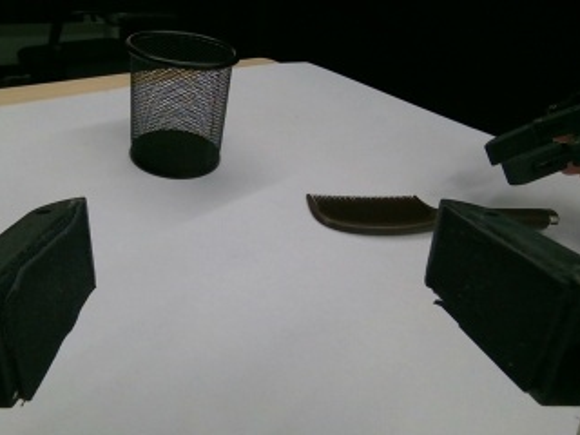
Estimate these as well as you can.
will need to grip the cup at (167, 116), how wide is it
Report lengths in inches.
3.0 inches
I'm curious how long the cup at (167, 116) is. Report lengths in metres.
0.130 metres
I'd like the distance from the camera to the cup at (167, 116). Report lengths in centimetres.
30.5 centimetres
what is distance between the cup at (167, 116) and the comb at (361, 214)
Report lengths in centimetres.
17.6 centimetres
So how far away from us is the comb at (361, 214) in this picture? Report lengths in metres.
0.327 metres
